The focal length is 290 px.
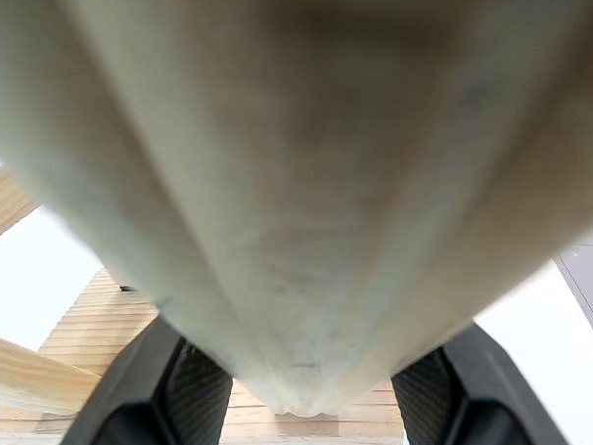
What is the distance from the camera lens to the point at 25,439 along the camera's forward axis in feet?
0.440

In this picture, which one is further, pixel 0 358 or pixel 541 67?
pixel 0 358

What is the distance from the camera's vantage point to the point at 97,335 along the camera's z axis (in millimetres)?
187

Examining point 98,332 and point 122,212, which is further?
point 98,332

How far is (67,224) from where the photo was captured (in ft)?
0.187

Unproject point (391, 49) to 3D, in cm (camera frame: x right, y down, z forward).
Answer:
(1.5, -2.8, 5.0)

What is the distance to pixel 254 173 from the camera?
53mm

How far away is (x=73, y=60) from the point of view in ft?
0.175

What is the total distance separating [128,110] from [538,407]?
94mm

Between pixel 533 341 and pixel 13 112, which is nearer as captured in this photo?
pixel 13 112

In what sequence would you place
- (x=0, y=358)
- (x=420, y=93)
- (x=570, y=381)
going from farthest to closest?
(x=570, y=381), (x=0, y=358), (x=420, y=93)

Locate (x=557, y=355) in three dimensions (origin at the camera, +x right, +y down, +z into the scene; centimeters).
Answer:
(16.9, 8.6, 18.3)

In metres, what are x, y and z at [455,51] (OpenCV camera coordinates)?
(0.026, -0.028, 0.051)

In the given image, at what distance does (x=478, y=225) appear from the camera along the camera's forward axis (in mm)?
52

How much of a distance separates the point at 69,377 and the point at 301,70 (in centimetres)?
18.1

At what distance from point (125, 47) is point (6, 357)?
0.149 metres

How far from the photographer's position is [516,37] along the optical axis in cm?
5.0

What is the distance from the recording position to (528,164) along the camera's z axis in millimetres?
52

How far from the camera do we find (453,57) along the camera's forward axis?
0.168 feet

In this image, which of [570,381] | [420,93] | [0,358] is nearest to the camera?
[420,93]

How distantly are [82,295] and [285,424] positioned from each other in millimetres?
179

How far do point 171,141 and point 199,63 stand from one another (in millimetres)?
14

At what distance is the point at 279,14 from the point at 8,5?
0.045 metres
